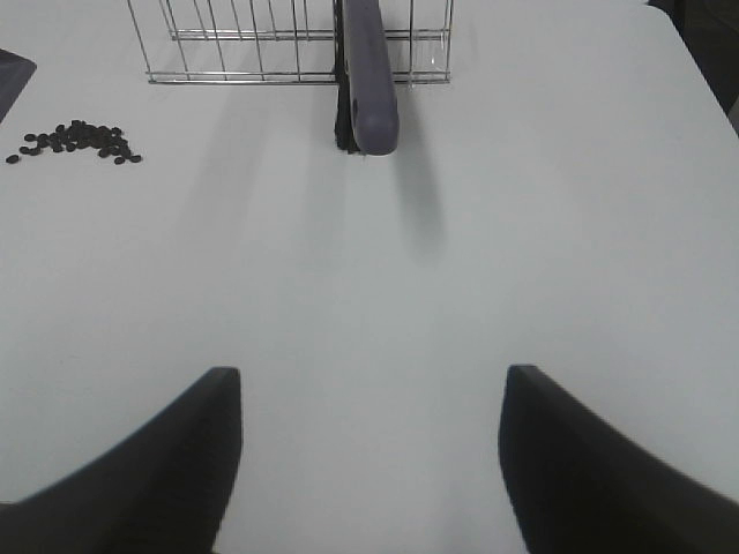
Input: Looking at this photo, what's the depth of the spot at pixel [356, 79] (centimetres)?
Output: Its depth is about 36.4 cm.
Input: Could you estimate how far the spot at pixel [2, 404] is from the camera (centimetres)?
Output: Its depth is about 36.8 cm.
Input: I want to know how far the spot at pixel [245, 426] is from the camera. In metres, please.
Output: Estimated at 0.357 m.
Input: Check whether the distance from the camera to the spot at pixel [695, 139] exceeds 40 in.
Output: No.
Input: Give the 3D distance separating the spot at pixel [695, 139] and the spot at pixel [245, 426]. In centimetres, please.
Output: It comes to 45.5 cm.
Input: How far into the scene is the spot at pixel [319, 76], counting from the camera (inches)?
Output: Depth: 23.1 in.
